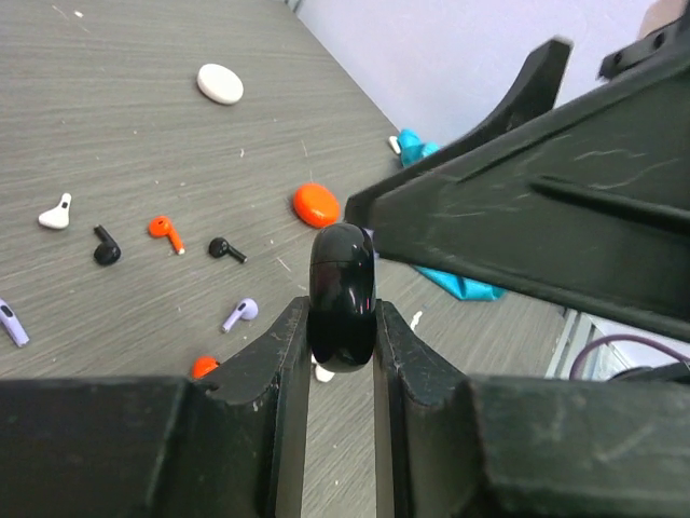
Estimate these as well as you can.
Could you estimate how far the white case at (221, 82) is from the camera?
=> The camera is 45.6 cm from the white case at (221, 82).
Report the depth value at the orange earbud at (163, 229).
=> The orange earbud at (163, 229) sits about 31.7 cm away.
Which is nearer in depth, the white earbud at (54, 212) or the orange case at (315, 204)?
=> The white earbud sits closer.
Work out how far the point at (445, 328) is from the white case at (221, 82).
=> Looks like 35.9 cm.
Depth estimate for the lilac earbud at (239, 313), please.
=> I'd estimate 30.9 cm.
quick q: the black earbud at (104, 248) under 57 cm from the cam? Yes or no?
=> yes
